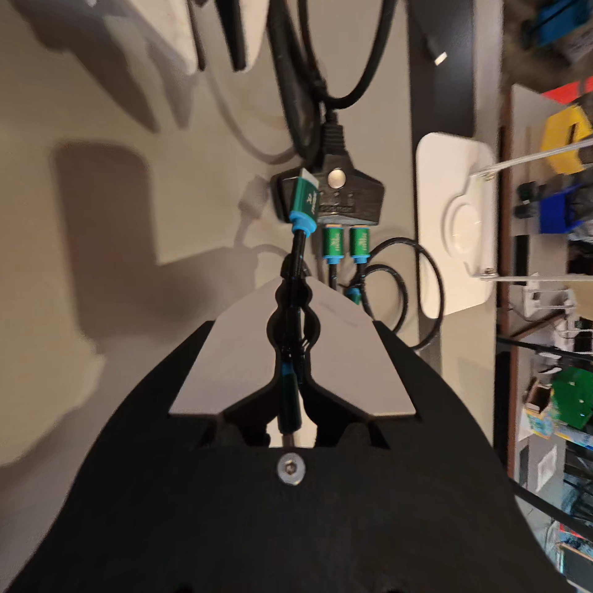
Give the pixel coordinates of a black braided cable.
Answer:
(296, 256)

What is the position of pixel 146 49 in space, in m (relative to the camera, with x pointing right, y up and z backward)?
(-0.100, 0.164, -0.166)

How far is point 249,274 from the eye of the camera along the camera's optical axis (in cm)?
21.2

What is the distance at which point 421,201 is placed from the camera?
0.297 meters

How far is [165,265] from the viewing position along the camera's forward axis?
7.19 inches

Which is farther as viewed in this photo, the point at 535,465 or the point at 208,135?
the point at 535,465

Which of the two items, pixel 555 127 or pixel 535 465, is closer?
pixel 555 127

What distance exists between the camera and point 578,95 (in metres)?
2.117

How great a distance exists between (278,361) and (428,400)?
0.043 m

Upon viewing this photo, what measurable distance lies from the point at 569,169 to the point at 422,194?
186.7cm

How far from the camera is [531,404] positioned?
1.376 meters

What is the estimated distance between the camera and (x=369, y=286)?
276 mm

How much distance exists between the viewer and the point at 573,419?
1.489m

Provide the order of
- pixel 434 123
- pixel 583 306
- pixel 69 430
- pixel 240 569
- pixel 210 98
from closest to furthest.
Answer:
pixel 240 569, pixel 69 430, pixel 210 98, pixel 434 123, pixel 583 306

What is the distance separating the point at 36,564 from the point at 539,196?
1.821 meters

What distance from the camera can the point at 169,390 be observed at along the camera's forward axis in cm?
7.0

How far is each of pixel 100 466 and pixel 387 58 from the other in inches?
14.84

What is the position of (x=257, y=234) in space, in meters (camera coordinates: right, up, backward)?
(-0.033, 0.053, -0.213)

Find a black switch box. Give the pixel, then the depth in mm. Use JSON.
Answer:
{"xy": [353, 192], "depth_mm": 214}

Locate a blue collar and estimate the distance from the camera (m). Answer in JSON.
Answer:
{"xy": [303, 224], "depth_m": 0.134}
